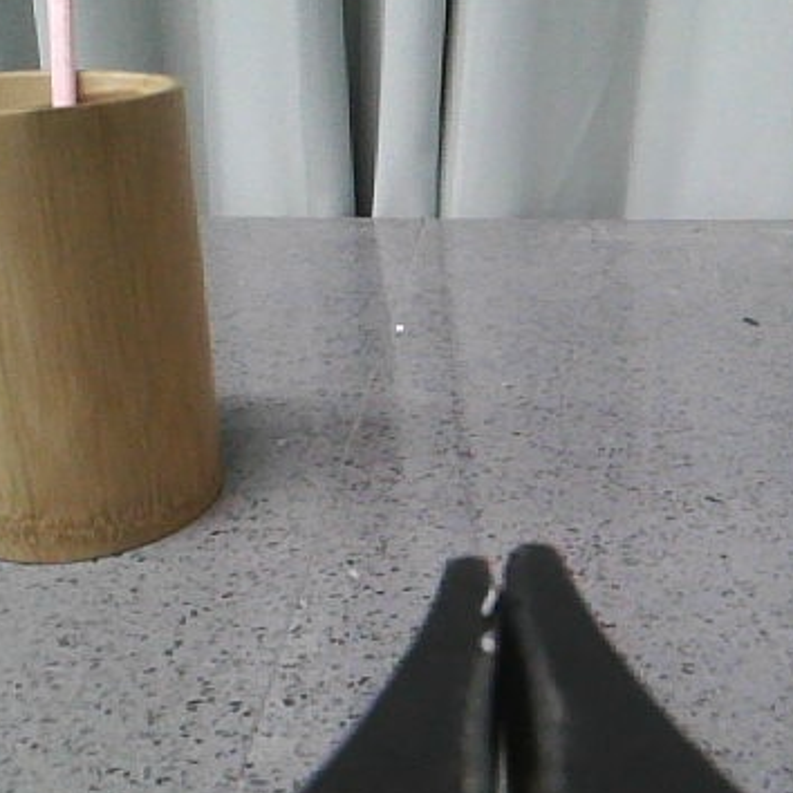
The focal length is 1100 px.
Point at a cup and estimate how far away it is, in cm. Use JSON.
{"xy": [41, 222], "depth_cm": 28.1}
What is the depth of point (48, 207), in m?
0.28
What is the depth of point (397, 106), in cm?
67.0
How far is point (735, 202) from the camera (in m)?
0.70
